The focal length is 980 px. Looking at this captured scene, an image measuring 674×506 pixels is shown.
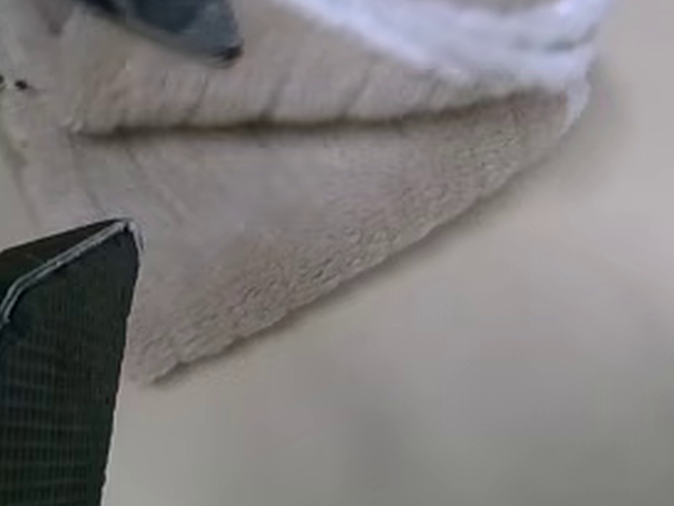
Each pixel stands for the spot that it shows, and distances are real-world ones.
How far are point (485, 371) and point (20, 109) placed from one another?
112 mm

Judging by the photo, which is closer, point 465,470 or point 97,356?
point 97,356

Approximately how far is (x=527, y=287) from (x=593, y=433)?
3.5 cm

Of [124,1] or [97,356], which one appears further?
[124,1]

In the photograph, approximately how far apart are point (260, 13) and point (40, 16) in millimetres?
47

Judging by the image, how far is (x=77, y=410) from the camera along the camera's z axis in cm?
8.6

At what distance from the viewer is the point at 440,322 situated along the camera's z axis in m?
0.20

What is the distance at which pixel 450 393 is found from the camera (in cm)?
19.6

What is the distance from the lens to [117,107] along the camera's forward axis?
19.9 centimetres

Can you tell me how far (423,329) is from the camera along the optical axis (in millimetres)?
203

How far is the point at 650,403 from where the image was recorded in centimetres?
19.9

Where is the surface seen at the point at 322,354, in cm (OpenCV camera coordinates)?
(-0.2, 2.0, 19.7)

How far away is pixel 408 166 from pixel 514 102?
0.03 metres

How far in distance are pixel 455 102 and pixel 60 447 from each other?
145mm

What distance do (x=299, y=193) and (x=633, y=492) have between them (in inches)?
3.51

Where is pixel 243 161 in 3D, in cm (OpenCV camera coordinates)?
(-1.9, -2.0, 20.8)

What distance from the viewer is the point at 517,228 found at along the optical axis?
221 millimetres

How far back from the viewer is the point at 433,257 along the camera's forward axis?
0.699ft

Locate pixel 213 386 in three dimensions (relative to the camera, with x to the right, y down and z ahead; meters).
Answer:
(-0.023, 0.025, 0.190)

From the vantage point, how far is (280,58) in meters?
0.20
